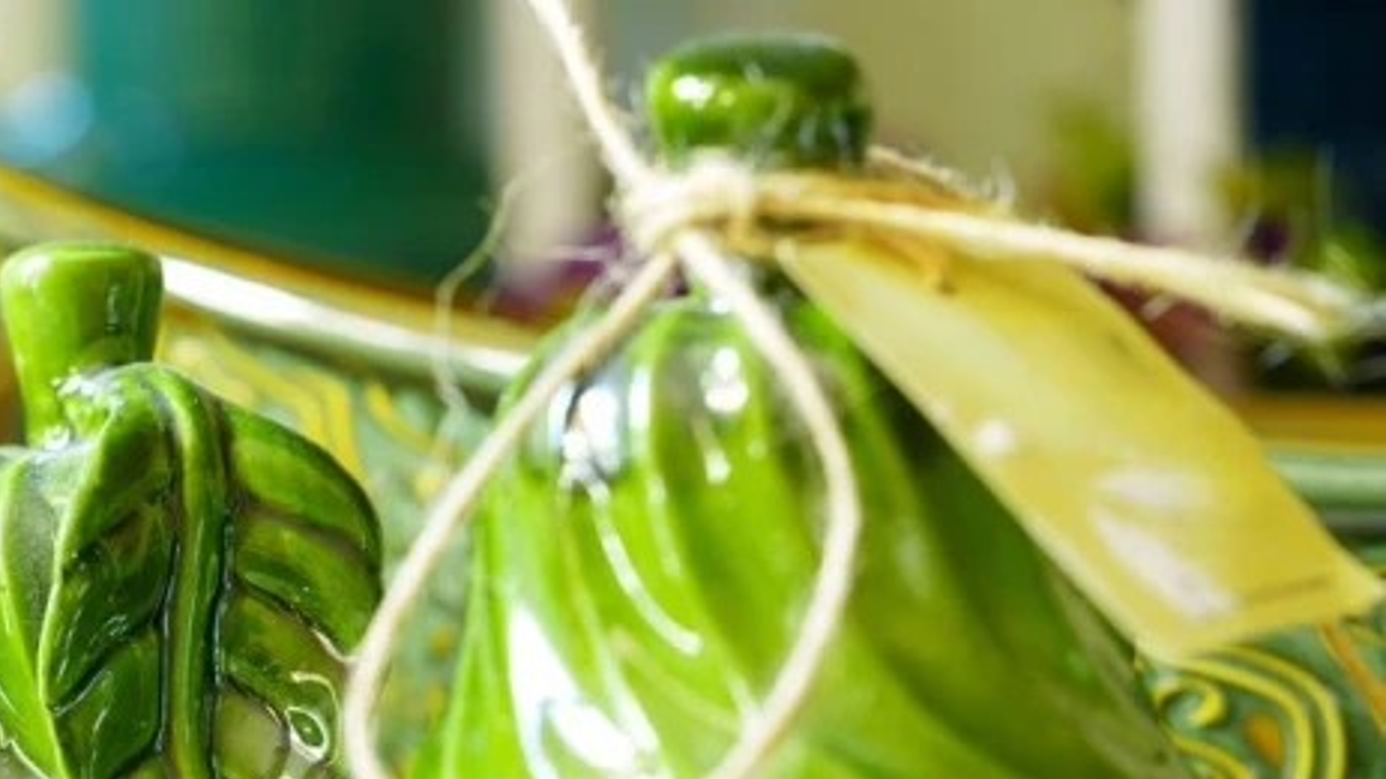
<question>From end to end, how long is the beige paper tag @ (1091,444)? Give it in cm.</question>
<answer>4.9 cm</answer>
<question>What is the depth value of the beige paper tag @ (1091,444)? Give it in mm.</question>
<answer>367 mm</answer>
